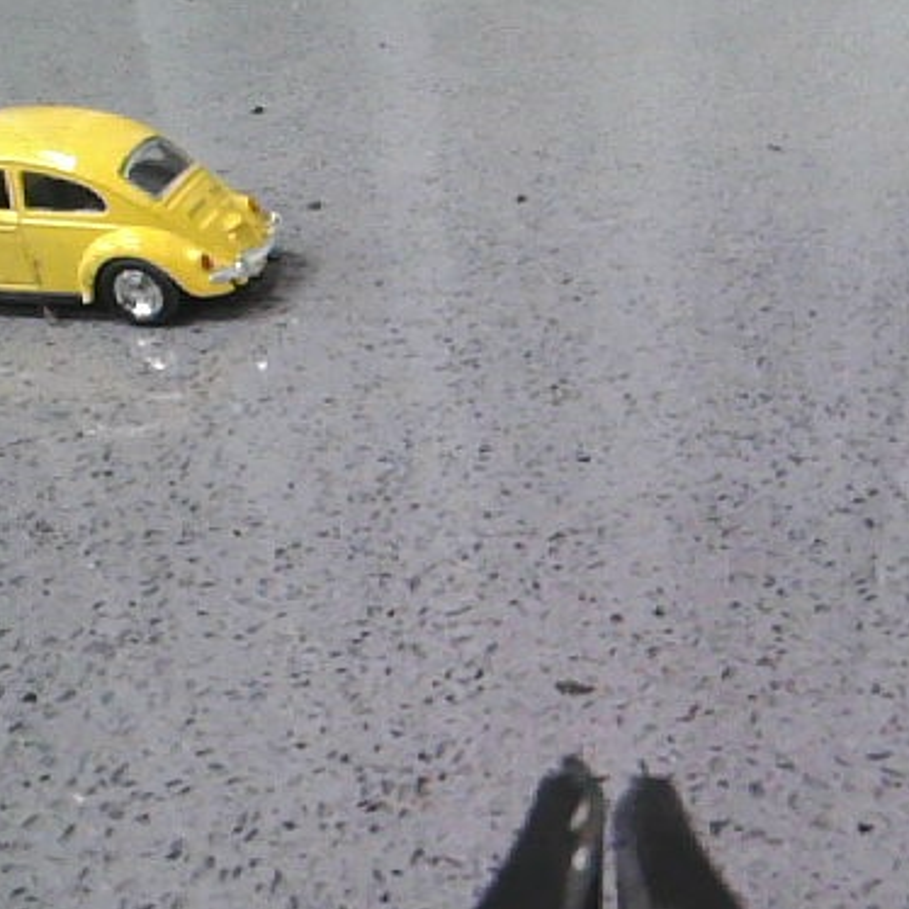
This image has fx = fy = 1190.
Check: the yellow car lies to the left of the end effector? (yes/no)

yes

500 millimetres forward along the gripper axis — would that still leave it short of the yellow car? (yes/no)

no

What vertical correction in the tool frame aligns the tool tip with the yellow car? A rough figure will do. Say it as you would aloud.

up by forty-five millimetres

